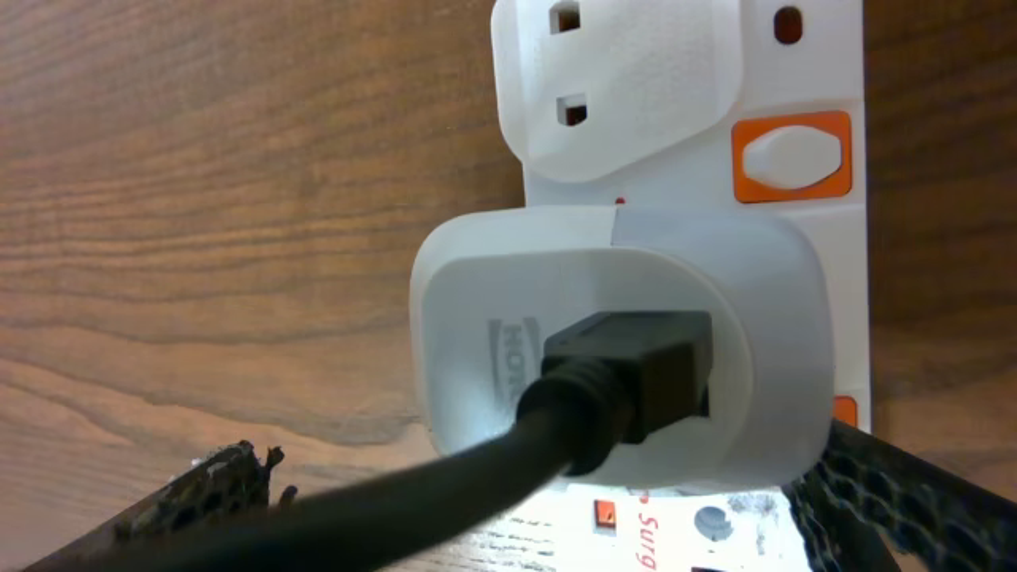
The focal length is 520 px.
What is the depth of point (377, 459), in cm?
17.0
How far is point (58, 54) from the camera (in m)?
0.21
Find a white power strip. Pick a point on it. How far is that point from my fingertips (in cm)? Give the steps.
Where the fingertips would meet: pixel (502, 473), depth: about 9.5 cm
White power strip: pixel (684, 104), depth: about 9.4 cm
Forward = object depth - fingertip depth = 9.4 - 9.5 = -0.1 cm
Right of the fingertips: about 3.3 cm
Down from the fingertips: about -6.8 cm
Total distance = sqrt(forward^2 + right^2 + down^2) = sqrt((-0.1)^2 + 3.3^2 + (-6.8)^2) = 7.6 cm
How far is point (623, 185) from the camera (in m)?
0.10
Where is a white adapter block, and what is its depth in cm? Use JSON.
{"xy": [525, 269], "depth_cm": 8.0}
